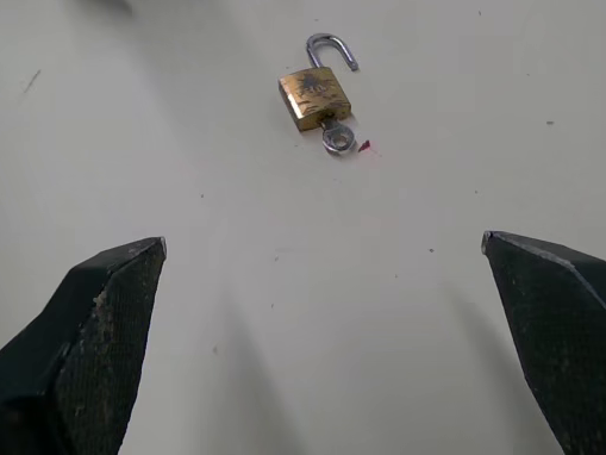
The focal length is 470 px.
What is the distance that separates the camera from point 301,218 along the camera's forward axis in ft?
0.57

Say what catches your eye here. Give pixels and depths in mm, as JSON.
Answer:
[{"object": "key", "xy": [338, 138], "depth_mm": 188}]

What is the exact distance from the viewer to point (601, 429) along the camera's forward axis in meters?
0.07

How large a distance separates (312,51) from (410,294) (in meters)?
0.12

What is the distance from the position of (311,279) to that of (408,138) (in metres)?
0.07

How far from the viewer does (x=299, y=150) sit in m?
0.19

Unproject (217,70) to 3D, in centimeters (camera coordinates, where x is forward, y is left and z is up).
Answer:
(20.2, 3.8, 6.9)

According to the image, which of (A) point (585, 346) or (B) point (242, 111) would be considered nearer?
(A) point (585, 346)

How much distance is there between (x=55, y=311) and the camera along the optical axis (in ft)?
0.22

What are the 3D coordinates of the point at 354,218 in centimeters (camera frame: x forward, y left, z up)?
(17.4, -1.9, 0.3)

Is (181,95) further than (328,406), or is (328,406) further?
(181,95)

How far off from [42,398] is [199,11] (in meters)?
0.20

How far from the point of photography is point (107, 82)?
0.20 meters

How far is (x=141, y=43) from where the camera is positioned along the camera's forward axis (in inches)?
8.21

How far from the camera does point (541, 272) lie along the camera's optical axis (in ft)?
0.27

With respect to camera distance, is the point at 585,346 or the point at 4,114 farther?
the point at 4,114

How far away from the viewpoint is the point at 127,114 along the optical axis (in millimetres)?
192
